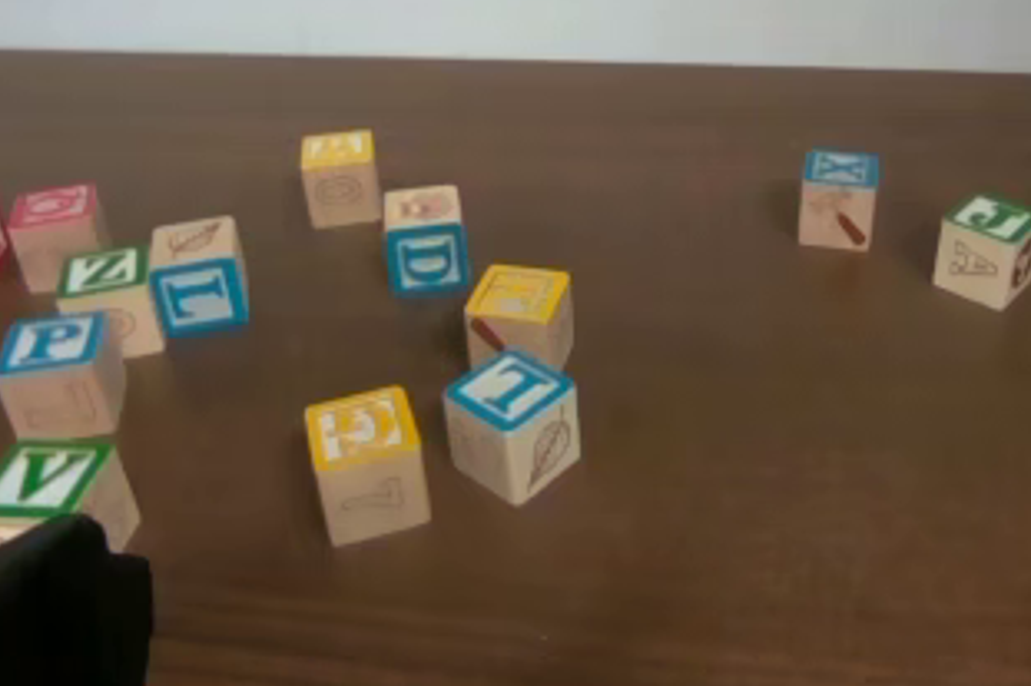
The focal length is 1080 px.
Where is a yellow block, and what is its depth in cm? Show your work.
Pixel: (363, 425)
Opposite edges: (311, 441), (411, 417)
Apparent span = √((411 - 311)² + (441 - 417)²) = 103 px
True span ≈ 3.0 cm
Depth = focal length × true span / apparent span = 1080 × 3.0 / 103 = 31.5 cm
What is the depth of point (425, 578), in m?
0.312
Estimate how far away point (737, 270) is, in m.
0.451
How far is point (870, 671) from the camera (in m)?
0.283
